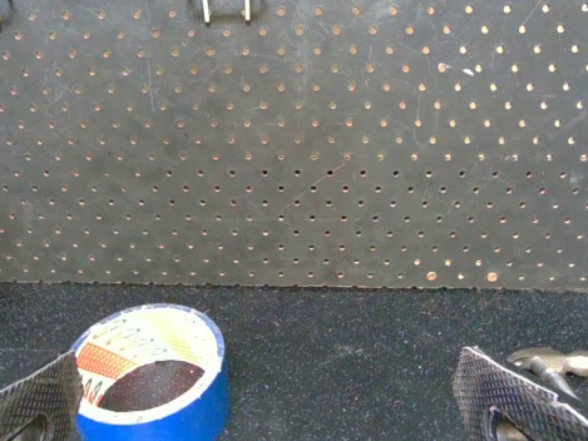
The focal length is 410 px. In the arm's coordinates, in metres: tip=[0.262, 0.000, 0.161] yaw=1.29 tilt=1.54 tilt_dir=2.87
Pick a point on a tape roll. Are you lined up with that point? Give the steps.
Tape roll: pixel (154, 336)
Where the gripper would land if lowered straight down: below the picture
Offset right in the picture ≈ -0.083 m
Offset up in the picture ≈ 0.133 m
Picture right, in the arm's axes = (cos(yaw), sin(yaw)) = (cos(1.29), sin(1.29)) = (0.277, 0.961)
Picture up, in the arm's axes = (-sin(yaw), cos(yaw)) = (-0.961, 0.277)
Move = offset right * picture right + offset up * picture up = -0.083 * (0.277, 0.961) + 0.133 * (-0.961, 0.277) = (-0.151, -0.043) m
New position = tip + move = (0.262, 0.000) + (-0.151, -0.043) = (0.111, -0.043) m
Length of the move = sqrt((-0.151)^2 + (-0.043)^2) = 0.157 m
Lined up (within 0.02 m)? 0.157 >= 0.02, so no
